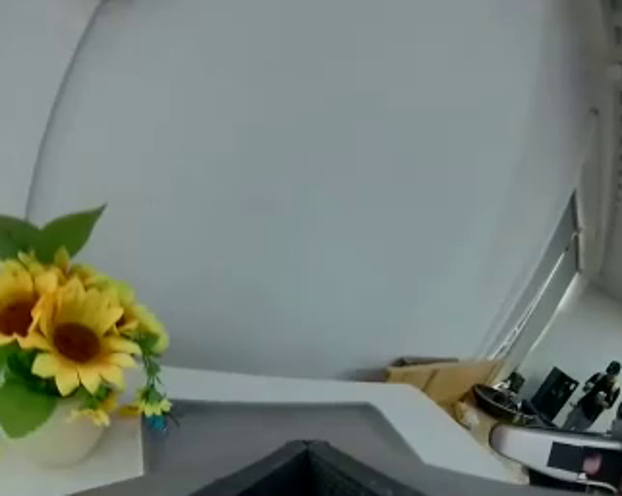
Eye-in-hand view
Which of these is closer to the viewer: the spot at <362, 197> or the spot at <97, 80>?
spot at <97, 80>

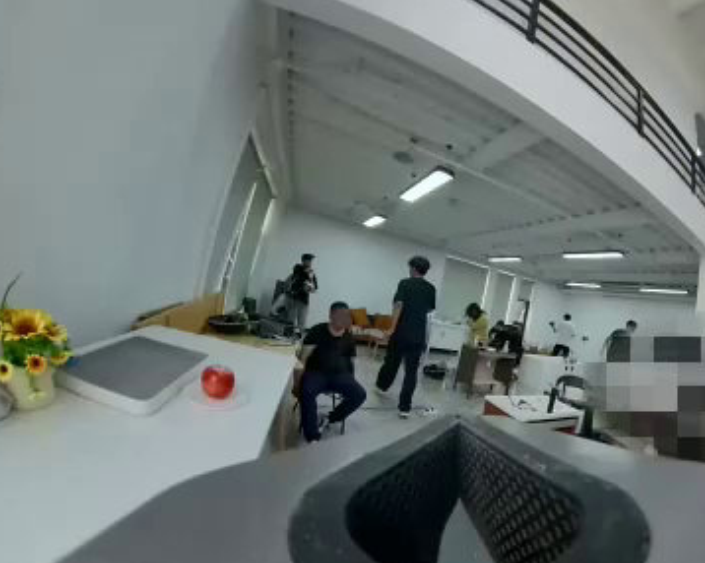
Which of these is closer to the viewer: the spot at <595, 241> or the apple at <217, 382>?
apple at <217, 382>

